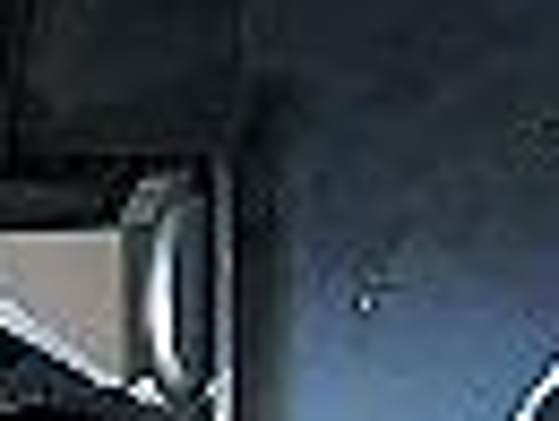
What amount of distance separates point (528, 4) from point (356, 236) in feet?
0.48

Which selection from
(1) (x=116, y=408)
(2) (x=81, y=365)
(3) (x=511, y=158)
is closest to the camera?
(2) (x=81, y=365)

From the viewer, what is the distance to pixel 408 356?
1.293 feet

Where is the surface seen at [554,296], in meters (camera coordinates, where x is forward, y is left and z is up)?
(0.377, -0.136, -0.043)

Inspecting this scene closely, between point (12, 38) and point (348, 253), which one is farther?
point (12, 38)

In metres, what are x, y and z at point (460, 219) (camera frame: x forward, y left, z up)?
(0.394, -0.093, -0.005)

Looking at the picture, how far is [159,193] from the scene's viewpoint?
14.48 inches

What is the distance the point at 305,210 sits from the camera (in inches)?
16.41

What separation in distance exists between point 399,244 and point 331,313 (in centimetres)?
5.2

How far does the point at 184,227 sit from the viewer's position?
372 millimetres

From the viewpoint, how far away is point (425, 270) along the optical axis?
15.59 inches

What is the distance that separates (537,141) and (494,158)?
22 mm

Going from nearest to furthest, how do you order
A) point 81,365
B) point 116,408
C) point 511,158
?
point 81,365
point 511,158
point 116,408

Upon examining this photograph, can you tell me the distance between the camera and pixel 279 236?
0.42m

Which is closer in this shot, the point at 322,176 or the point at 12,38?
the point at 322,176

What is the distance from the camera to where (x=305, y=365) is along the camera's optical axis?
40.9cm

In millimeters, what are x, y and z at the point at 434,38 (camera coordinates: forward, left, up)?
(407, -82, 91)

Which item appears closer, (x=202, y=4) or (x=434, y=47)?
(x=434, y=47)

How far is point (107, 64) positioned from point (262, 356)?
0.22 metres

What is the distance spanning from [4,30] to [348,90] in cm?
25.2

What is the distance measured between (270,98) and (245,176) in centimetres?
4.6

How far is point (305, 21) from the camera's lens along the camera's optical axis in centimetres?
42.9

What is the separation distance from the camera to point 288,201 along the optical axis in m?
0.42
